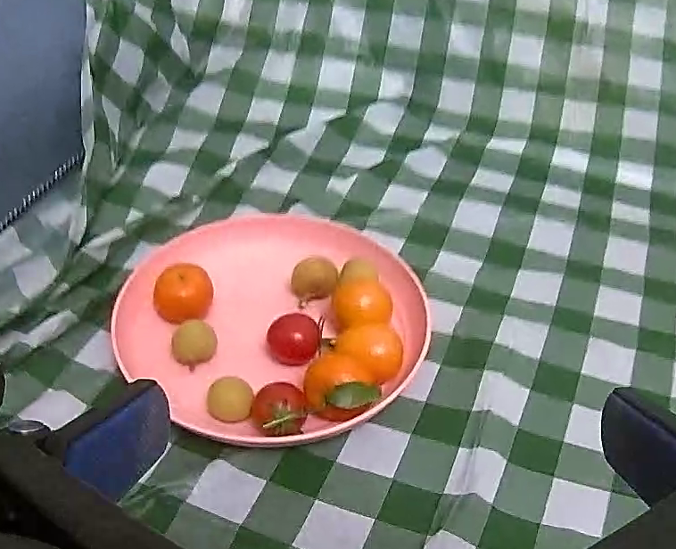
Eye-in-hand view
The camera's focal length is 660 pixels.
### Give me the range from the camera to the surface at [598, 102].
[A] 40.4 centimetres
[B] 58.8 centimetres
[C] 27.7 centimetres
[B]

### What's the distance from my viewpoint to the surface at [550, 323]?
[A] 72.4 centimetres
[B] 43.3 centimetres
[B]

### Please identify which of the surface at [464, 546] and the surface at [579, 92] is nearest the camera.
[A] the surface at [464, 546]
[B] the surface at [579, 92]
[A]

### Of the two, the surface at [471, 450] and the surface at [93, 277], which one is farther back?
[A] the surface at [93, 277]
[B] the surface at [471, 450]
[A]

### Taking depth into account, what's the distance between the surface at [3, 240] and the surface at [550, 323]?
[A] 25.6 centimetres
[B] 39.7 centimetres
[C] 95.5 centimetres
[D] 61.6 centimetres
[B]

